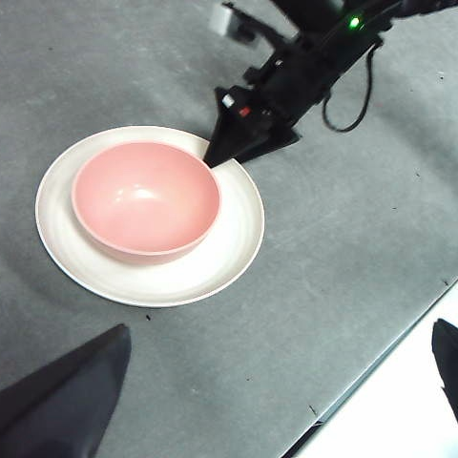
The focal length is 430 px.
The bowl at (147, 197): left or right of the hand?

left

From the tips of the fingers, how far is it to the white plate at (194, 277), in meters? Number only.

0.288

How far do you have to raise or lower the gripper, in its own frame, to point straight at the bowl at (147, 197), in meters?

down 0.050

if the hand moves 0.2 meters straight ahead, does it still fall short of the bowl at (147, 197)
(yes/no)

yes

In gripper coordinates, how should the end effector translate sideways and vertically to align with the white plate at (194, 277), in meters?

left 0.083, down 0.110

